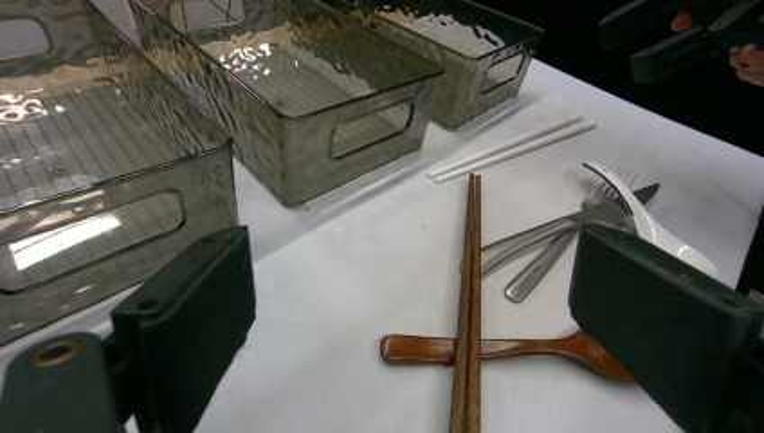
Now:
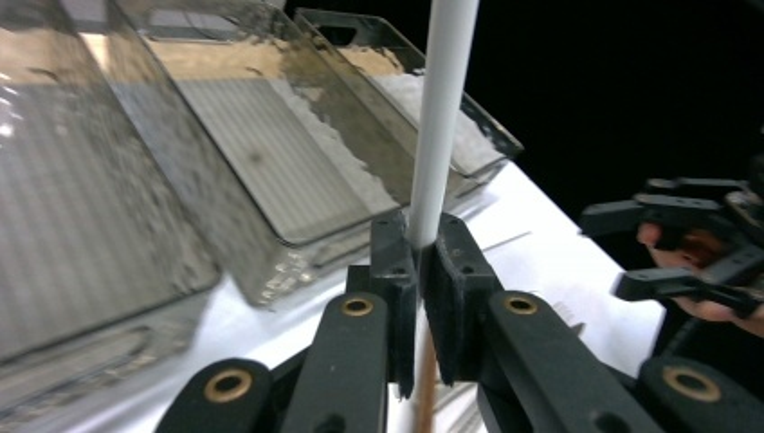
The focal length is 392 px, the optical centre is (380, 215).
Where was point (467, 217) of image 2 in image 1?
[503, 116]
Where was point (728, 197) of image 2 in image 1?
out of view
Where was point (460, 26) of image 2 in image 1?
out of view
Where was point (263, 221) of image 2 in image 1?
[266, 107]
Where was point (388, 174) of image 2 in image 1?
[398, 79]
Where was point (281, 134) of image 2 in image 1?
[302, 84]
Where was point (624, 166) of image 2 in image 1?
hidden
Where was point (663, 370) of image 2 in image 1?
on the gripper
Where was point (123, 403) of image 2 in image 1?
hidden
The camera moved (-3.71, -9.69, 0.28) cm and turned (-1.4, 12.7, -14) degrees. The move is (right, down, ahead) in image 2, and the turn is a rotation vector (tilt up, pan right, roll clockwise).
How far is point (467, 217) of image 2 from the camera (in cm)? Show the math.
Match in image 1: (503, 116)
Lens distortion: small
Without the rotation = (503, 116) rotated by (1.4, -12.7, 14) degrees = (434, 132)
Shift in y = 132 − 217 = -85 px
Pixels from centre = 132 − 215 = -83 px
Depth = (focal length × move down − pixels from centre × move ahead) ÷ shift = (392 × (-9.69) − (-83) × 0.28) ÷ (-85) = (-3798.48 − (-23.24)) ÷ (-85) = -3775.24 ÷ (-85) = 44.4 cm
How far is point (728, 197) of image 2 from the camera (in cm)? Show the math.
Match in image 1: out of view, so can't triangulate
Estimated depth ≈ 26.8 cm
